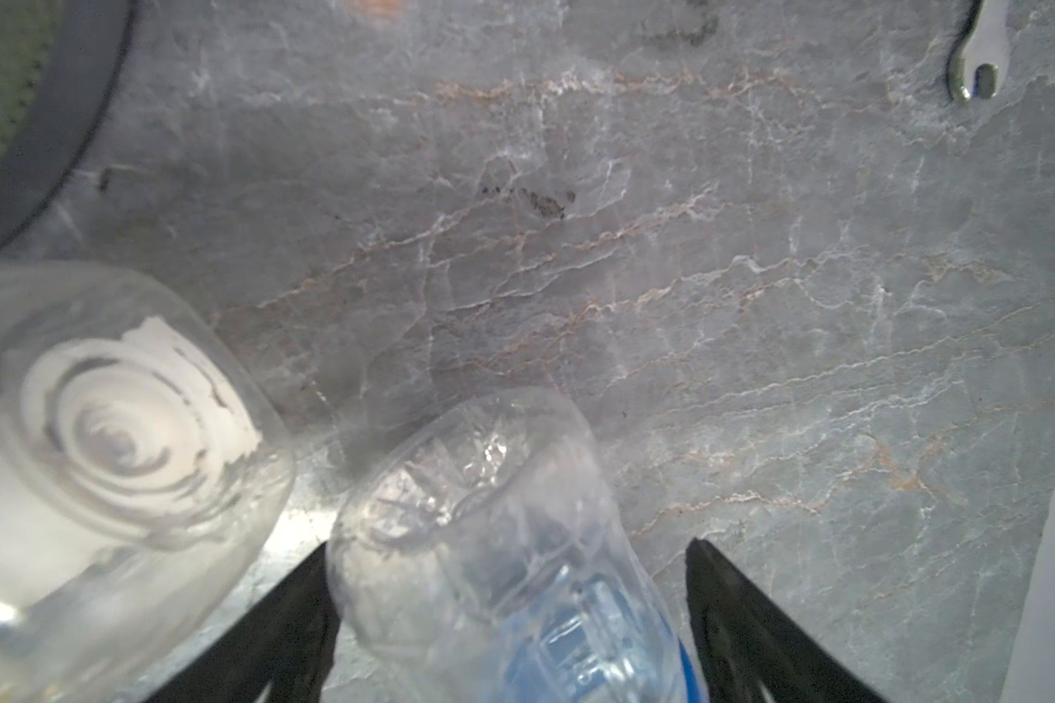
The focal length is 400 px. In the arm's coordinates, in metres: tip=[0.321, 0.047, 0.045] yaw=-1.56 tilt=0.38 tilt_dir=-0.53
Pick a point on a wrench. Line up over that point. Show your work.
Wrench: pixel (979, 62)
Going straight down, the gripper lands at: (488, 488)
Gap right in the image ~ 0.174 m
Gap up in the image ~ 0.133 m
Image right, in the arm's axes = (cos(yaw), sin(yaw)) = (cos(-1.56), sin(-1.56)) = (0.011, -1.000)
Image up, in the arm's axes = (-sin(yaw), cos(yaw)) = (1.000, 0.011)
Move = gap right * image right + gap up * image up = 0.174 * (0.011, -1.000) + 0.133 * (1.000, 0.011) = (0.135, -0.173) m
New position = tip + move = (0.321, 0.047) + (0.135, -0.173) = (0.456, -0.126) m
Distance to move = sqrt(0.135**2 + (-0.173)**2) = 0.219 m
Lined up to begin with (within 0.02 m)? 0.219 >= 0.02, so no
